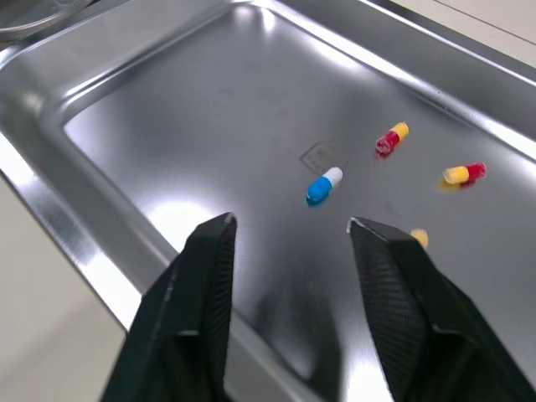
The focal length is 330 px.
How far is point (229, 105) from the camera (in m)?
0.183
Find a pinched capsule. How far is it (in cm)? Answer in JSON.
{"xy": [386, 144], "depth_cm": 16.3}
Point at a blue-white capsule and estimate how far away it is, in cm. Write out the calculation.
Location: (319, 190)
Opposite edges: (307, 202), (340, 170)
Size in pixels = sqrt((340 - 307)^2 + (202 - 170)^2) = 46 px
True size ≈ 2.2 cm
Distance = focal length * true size / size in pixels = 330 * 2.2 / 46 = 15.8 cm
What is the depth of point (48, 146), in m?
0.159
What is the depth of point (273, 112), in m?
0.181
